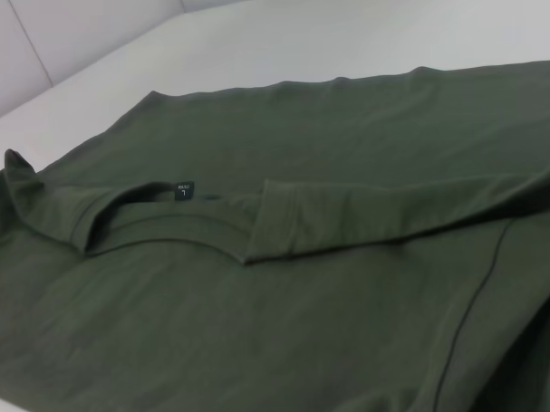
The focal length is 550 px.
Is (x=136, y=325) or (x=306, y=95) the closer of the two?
(x=136, y=325)

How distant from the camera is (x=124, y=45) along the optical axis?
1.116 meters

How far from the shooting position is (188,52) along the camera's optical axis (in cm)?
90.6

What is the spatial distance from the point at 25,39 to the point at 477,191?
0.875 m

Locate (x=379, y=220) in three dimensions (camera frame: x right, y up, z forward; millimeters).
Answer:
(64, -9, 337)

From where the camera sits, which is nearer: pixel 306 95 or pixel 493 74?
pixel 493 74

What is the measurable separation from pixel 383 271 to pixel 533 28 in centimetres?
37.4

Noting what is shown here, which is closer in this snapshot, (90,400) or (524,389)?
(524,389)

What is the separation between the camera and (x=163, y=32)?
1119mm

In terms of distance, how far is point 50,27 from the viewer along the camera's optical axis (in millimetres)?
989

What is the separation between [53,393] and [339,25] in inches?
24.43

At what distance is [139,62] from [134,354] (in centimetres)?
75.3

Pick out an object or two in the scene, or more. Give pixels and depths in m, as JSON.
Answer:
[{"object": "label", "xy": [185, 190], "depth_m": 0.456}]

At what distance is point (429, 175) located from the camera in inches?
14.42

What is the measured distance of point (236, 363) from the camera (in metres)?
0.272

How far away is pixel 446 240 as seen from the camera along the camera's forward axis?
0.308m

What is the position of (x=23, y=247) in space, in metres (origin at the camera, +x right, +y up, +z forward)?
(-0.207, -0.034, 0.455)

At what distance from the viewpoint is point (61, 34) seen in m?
1.008
